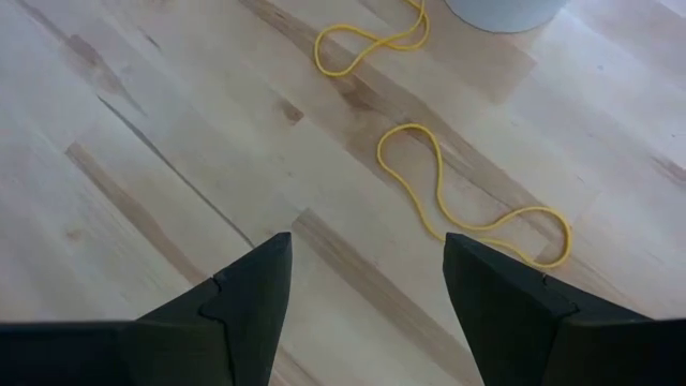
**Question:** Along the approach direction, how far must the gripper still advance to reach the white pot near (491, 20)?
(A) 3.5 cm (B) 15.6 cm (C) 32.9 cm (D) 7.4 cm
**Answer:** B

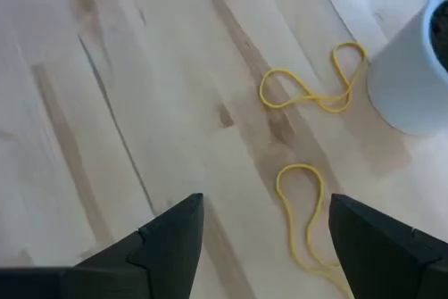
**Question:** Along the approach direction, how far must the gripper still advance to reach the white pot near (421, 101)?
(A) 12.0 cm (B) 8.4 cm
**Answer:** A

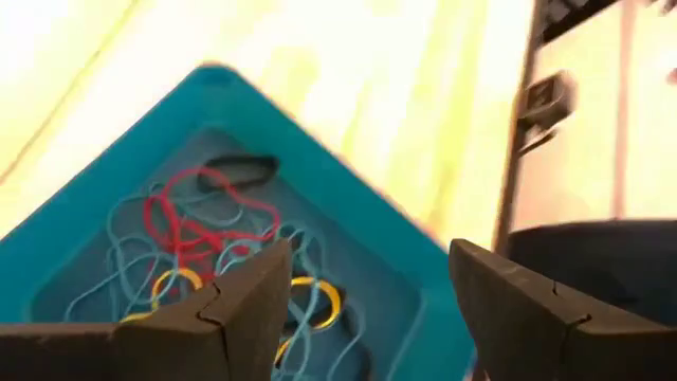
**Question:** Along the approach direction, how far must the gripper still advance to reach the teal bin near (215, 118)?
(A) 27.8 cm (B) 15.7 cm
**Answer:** B

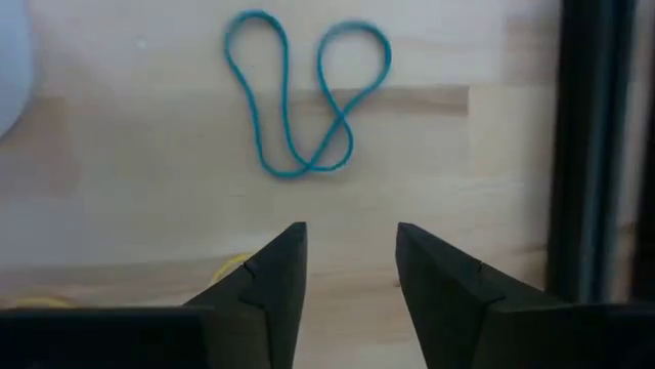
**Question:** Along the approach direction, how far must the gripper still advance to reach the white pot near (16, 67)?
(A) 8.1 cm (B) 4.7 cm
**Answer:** B

